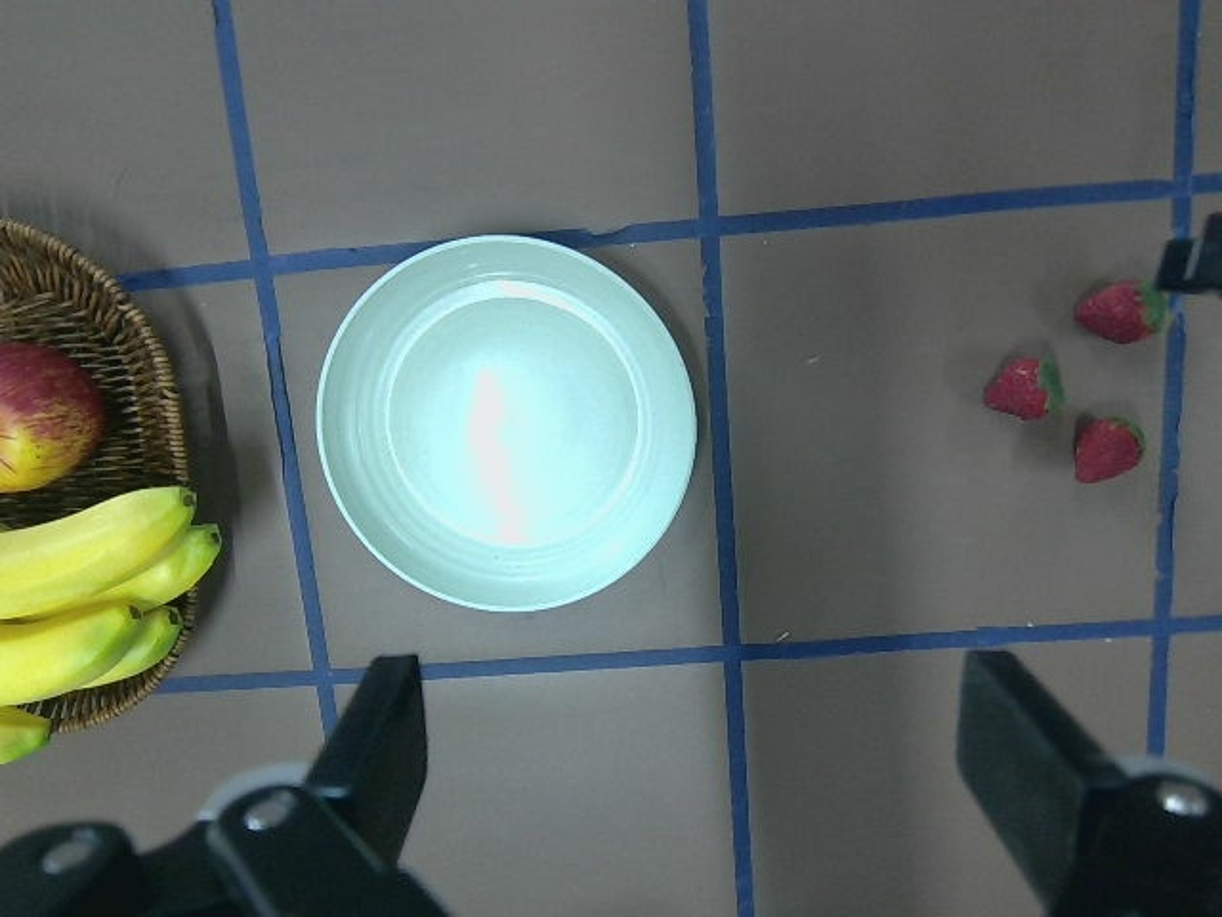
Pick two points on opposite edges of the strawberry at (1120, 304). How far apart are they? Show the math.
Actual span: about 3.0 cm
Edge pixels: (1120, 281), (1120, 342)
Span in pixels = 342 - 281 = 61 px
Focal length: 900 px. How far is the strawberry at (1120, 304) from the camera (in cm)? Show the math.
Depth = focal length * actual span / span in pixels = 900 * 3.0 / 61 = 44.3 cm
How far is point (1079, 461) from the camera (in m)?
0.46
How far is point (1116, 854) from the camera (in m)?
0.09
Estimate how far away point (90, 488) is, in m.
0.49
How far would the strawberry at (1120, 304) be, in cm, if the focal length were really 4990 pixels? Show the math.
Depth = focal length * actual span / span in pixels = 4990 * 3.0 / 61 = 245.4 cm
